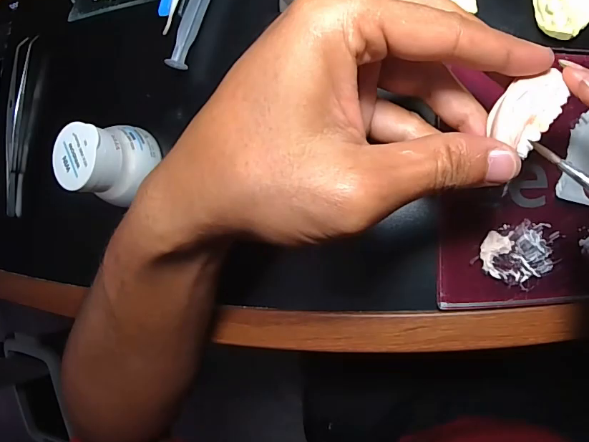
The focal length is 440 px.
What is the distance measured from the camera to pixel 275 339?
254mm

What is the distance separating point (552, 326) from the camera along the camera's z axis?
213mm

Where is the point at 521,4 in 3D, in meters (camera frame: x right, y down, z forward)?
(0.130, -0.130, 0.212)

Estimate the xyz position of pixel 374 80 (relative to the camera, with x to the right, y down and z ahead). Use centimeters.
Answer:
(3.1, -5.6, 16.7)

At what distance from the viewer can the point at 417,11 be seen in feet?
0.411

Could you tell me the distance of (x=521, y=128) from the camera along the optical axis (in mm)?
144

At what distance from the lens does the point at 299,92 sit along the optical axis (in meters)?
0.127

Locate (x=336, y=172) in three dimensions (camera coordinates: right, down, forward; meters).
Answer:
(0.012, -0.014, 0.129)

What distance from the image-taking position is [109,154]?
230 mm

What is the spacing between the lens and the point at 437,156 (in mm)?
137

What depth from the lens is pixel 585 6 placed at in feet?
0.640

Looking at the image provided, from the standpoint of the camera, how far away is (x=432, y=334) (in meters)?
0.232
